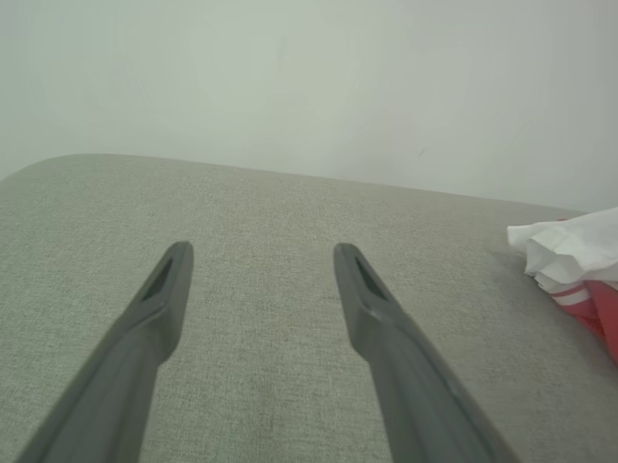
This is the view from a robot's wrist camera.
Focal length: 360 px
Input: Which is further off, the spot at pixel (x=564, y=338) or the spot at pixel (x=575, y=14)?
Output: The spot at pixel (x=575, y=14)
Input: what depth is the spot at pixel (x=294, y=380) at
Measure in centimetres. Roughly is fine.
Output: ~20 centimeters
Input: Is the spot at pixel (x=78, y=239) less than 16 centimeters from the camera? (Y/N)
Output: N
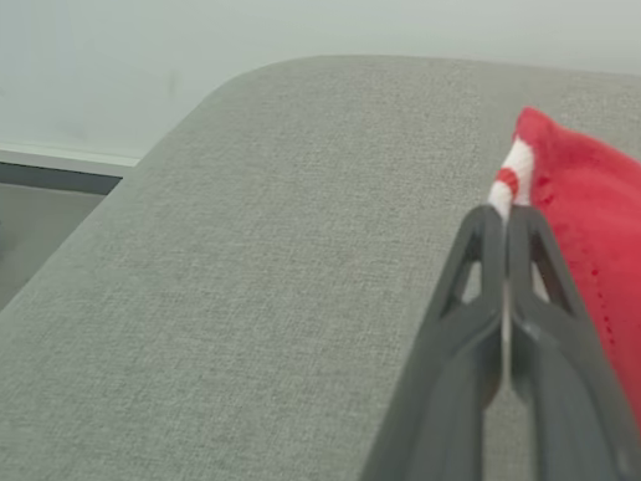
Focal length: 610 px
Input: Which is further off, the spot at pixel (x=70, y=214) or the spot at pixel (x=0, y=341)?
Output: The spot at pixel (x=70, y=214)
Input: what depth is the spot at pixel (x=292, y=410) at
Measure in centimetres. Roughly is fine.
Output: ~23 centimeters
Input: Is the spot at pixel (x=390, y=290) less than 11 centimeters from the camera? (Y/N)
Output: N
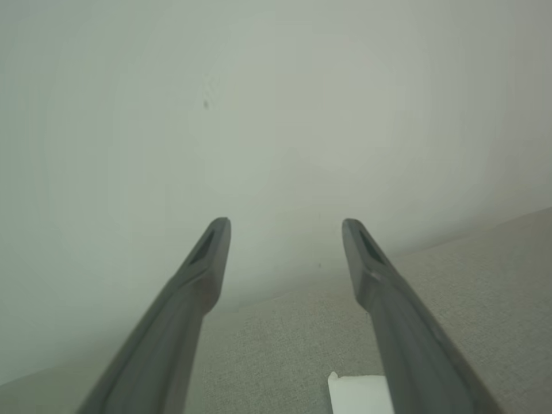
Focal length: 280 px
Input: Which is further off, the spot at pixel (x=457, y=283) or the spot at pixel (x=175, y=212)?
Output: The spot at pixel (x=175, y=212)
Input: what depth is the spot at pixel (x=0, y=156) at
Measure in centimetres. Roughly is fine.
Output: ~35 centimeters
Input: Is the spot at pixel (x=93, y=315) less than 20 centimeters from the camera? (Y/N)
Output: N
